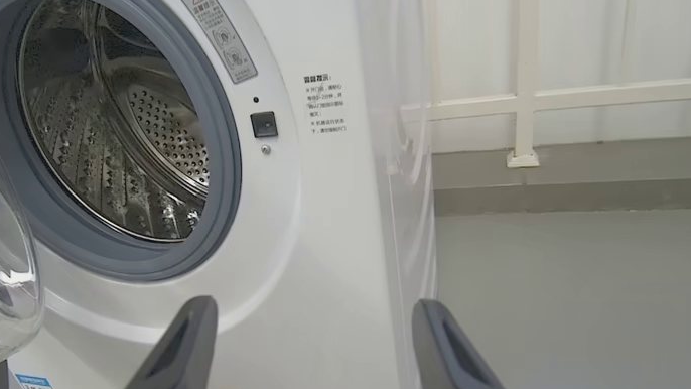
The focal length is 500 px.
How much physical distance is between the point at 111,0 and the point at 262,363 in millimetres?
378

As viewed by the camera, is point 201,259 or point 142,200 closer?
point 201,259

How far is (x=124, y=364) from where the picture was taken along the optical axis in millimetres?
577

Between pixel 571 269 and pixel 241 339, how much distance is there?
0.676 metres

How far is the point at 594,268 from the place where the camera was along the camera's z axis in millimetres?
934

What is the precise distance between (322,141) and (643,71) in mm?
966

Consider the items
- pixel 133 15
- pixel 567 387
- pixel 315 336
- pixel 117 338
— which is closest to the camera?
pixel 133 15

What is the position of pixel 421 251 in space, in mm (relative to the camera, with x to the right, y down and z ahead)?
(96, 75, 652)

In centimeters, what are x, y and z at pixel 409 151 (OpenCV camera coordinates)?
(6.9, -4.6, 56.5)

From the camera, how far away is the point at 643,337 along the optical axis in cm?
75.8

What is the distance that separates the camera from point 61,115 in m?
0.633

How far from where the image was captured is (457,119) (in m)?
1.238

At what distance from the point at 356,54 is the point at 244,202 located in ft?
0.576

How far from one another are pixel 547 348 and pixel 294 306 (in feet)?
1.533

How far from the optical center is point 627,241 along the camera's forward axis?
1.003 metres

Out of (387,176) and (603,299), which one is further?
(603,299)

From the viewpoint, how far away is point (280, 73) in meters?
0.379

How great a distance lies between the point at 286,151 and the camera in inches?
16.69

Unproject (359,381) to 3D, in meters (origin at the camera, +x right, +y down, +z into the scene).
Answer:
(0.013, 0.192, 0.500)

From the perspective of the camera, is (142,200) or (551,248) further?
(551,248)

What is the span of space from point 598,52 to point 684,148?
30.7 centimetres

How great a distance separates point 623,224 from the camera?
1062 mm

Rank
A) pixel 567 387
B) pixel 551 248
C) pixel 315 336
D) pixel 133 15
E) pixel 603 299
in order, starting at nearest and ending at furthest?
1. pixel 133 15
2. pixel 315 336
3. pixel 567 387
4. pixel 603 299
5. pixel 551 248
